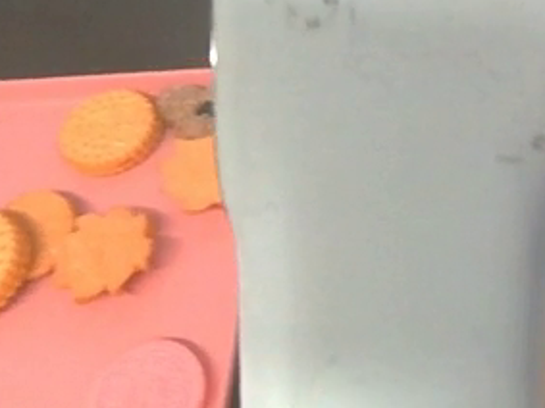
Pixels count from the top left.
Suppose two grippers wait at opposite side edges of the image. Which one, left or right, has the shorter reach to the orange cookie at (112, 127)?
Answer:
Left.
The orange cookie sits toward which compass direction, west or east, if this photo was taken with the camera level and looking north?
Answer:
West.
